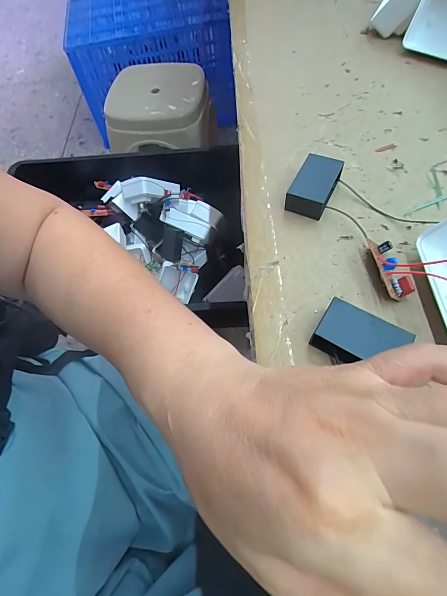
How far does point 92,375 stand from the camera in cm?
37.7

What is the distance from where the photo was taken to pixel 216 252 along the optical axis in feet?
1.784

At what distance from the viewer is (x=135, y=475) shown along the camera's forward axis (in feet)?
1.130

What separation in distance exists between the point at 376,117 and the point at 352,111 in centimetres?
2.3

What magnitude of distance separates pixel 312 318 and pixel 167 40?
1.534 metres

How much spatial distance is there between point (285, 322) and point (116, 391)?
0.237 metres

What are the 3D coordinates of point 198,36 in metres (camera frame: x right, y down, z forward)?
(-0.107, -1.123, 1.402)

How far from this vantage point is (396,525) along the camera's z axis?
87 millimetres

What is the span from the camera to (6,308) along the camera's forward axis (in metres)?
0.367

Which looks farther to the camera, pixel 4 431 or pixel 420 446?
pixel 4 431

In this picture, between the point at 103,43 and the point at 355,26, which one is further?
the point at 103,43

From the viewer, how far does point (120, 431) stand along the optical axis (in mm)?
346

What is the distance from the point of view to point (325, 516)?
0.282 feet

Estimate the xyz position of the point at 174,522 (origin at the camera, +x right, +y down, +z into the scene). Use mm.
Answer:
(-62, 284, 417)

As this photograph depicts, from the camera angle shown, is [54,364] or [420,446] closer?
[420,446]

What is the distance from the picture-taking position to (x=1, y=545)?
220 millimetres

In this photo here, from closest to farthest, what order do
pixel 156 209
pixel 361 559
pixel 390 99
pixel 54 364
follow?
1. pixel 361 559
2. pixel 390 99
3. pixel 54 364
4. pixel 156 209

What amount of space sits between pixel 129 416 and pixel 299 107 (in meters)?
0.359

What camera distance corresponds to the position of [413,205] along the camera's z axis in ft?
0.799

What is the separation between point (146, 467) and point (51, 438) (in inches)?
4.34

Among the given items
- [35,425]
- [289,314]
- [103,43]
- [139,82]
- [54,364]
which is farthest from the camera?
[103,43]

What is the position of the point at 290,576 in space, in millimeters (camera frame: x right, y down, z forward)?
(21, 88, 104)

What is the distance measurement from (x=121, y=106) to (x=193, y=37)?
78.0cm
